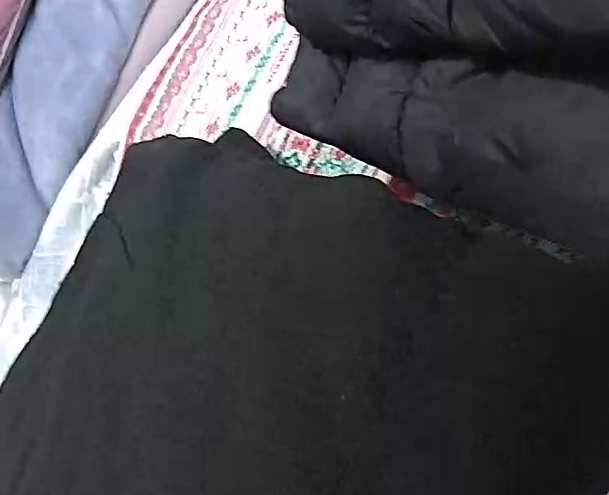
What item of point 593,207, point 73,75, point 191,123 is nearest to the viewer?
point 593,207

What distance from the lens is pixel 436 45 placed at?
102 mm

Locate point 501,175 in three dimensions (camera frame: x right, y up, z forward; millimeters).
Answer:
(37, 15, 96)

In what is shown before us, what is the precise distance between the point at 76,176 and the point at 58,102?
77 millimetres

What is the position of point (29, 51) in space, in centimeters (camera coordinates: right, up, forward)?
(-24.4, 20.4, 43.8)

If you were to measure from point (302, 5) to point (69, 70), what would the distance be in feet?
1.33

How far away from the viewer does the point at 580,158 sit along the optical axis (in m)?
0.08

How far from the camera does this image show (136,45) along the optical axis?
0.47 meters

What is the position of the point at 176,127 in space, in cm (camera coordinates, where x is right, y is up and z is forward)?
(-8.8, 9.0, 37.3)

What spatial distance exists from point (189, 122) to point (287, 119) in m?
0.23

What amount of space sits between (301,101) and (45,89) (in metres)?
0.40

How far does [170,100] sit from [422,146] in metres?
0.32

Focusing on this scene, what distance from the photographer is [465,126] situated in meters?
0.10

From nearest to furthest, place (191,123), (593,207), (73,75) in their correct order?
(593,207) → (191,123) → (73,75)

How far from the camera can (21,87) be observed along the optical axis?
1.463 ft

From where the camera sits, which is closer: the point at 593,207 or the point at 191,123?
the point at 593,207

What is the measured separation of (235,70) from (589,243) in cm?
28.7

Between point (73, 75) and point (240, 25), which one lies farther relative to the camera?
point (73, 75)

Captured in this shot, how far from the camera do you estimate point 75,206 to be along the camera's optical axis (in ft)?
1.53

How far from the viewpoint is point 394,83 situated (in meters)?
0.12

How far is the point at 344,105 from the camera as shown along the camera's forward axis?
133mm

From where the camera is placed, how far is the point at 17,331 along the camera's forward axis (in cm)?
53.3

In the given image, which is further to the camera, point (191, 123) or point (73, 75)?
point (73, 75)
